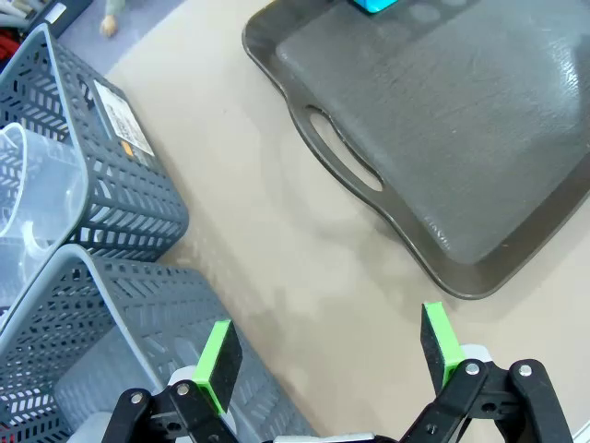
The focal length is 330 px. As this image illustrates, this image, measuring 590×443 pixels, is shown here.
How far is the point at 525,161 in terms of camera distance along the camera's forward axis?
213 mm

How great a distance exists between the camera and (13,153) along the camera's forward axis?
22.5 centimetres

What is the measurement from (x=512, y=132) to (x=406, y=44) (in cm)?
11.3

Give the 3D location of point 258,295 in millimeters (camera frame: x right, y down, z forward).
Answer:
(-30, 54, 258)

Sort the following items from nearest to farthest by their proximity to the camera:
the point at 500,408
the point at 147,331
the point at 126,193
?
1. the point at 500,408
2. the point at 147,331
3. the point at 126,193

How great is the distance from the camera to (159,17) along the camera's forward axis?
4.839 ft

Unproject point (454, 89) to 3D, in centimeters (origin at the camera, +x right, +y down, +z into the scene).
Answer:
(12.5, -10.9, 23.1)

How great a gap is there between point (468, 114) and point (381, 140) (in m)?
0.07

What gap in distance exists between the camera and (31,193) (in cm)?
19.1

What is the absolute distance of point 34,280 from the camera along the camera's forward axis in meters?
0.16

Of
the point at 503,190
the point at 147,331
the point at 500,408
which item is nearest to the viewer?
the point at 500,408

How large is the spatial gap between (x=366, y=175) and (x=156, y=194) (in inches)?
6.25

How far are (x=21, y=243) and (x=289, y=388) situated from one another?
247 mm

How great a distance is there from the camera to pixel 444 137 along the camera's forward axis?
231mm

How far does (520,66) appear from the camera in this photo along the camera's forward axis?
217 millimetres

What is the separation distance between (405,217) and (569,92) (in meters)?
0.20

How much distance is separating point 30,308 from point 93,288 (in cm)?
4.9

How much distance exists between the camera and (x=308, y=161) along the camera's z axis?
258 millimetres

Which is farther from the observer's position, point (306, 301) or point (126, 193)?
point (306, 301)

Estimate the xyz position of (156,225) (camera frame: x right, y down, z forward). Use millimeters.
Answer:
(-103, -1, 231)

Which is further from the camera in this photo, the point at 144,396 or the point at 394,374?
the point at 394,374

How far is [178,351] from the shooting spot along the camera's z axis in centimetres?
16.7

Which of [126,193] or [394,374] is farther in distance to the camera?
[394,374]
